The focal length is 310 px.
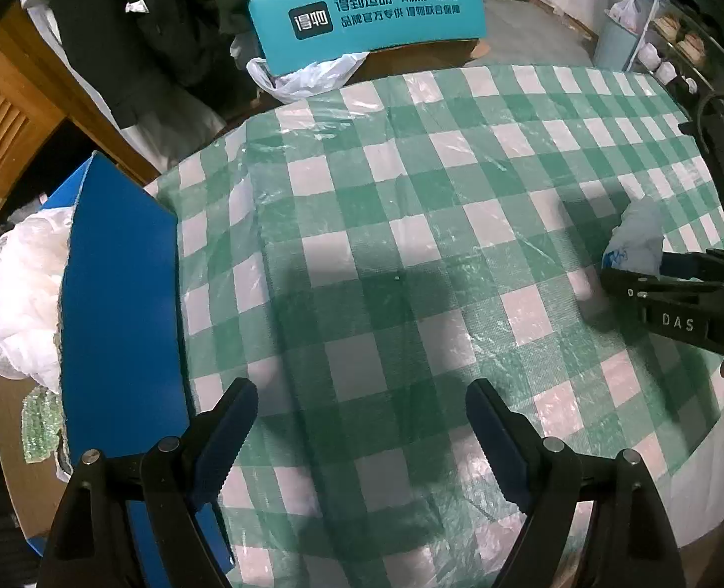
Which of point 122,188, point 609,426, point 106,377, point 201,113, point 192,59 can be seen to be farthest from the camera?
point 201,113

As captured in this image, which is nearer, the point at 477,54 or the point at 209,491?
the point at 209,491

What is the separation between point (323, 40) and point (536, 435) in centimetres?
46.5

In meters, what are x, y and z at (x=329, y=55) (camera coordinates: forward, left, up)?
(0.328, 0.045, 0.332)

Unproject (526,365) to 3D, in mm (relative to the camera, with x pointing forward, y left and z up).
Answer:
(170, -104, -45)

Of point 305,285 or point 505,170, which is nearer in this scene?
point 305,285

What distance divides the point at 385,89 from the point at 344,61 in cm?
18.8

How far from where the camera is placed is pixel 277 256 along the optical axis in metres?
0.19

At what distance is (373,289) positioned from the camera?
187mm

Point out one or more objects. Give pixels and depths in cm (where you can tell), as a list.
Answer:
- white bag (302, 77): 33.9 cm
- teal box (367, 18)
- blue box (123, 311): 14.9 cm
- tabletop (412, 212): 20.4 cm

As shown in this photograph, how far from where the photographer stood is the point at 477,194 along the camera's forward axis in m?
0.21

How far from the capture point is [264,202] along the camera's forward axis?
202mm

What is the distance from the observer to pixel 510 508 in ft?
0.45

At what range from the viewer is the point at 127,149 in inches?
20.15

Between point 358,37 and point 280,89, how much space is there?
13.4 cm

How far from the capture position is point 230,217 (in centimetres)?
21.6

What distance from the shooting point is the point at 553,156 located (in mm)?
209

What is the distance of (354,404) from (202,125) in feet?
2.41
